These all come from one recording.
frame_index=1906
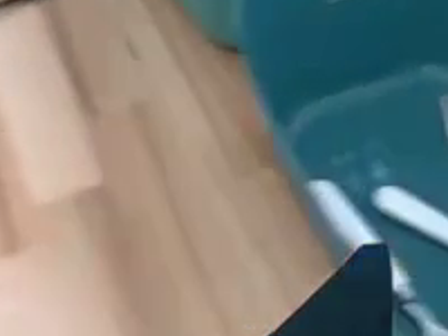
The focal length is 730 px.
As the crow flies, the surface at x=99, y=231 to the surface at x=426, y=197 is 19.1 centimetres.
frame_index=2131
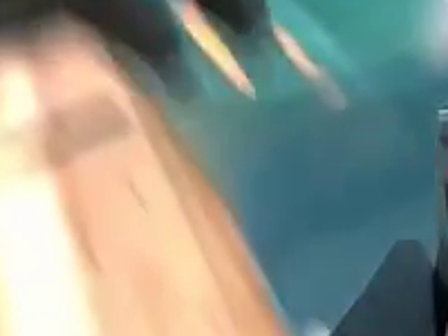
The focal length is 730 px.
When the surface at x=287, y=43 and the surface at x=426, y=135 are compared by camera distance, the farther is the surface at x=287, y=43.
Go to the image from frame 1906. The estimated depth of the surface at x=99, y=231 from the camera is 43.5 centimetres.
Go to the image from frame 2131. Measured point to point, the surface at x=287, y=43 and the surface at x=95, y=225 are 21.7 centimetres apart.
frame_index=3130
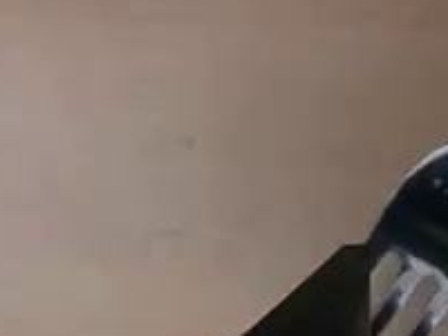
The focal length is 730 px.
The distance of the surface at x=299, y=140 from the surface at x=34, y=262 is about 6.0 centimetres.
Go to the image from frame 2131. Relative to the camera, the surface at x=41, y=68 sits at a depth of 62.7 centimetres.
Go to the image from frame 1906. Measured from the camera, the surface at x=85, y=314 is 40.7 centimetres away.
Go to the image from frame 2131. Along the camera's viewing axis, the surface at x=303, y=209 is 41.3 centimetres out.
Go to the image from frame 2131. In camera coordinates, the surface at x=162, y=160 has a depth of 53.8 centimetres.
